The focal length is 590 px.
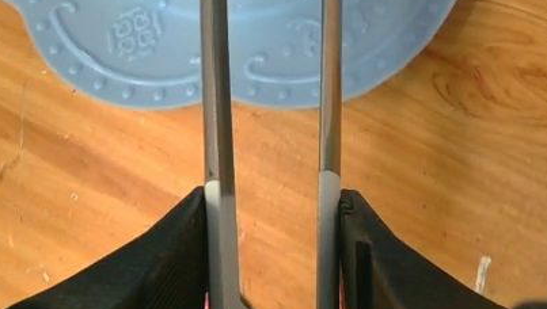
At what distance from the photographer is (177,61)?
228 mm

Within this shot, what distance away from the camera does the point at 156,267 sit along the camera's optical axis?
3.68 inches

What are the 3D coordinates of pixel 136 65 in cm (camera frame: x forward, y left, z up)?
(23.0, 5.3, 3.5)

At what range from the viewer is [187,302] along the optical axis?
0.367ft

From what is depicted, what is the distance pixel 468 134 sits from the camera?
20.8 cm

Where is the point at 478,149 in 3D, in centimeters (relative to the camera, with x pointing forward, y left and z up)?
(20.8, -7.4, 0.2)

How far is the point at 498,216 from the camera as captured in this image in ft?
0.681

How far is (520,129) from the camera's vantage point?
0.666 ft

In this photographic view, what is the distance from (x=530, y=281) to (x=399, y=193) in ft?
0.182

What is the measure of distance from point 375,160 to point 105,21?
12.2 centimetres

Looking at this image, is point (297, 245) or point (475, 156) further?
point (297, 245)

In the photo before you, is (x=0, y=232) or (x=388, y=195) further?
(x=0, y=232)

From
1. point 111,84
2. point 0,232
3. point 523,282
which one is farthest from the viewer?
point 0,232

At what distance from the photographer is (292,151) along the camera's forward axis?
229 millimetres

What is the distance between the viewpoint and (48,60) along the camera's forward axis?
0.232 m

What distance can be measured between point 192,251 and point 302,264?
0.122 metres

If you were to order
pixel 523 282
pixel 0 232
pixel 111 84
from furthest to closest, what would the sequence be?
pixel 0 232 > pixel 111 84 > pixel 523 282

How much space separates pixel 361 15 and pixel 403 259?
13.0 centimetres

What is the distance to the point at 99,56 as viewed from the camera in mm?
233

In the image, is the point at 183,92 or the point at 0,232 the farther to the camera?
the point at 0,232

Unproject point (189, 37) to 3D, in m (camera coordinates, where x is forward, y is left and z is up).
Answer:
(0.230, 0.033, 0.046)

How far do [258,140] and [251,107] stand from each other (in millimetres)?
13

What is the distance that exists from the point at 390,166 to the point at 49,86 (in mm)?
152
